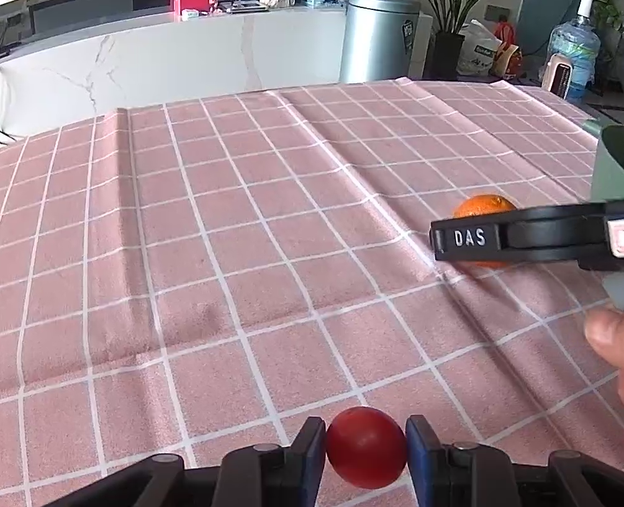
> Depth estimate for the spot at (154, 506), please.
2.8 in.
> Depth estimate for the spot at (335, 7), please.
63.1 in.
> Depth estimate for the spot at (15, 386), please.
7.5 in.
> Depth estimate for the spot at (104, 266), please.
10.2 in.
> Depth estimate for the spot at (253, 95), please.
19.1 in.
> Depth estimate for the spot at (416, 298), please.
9.7 in.
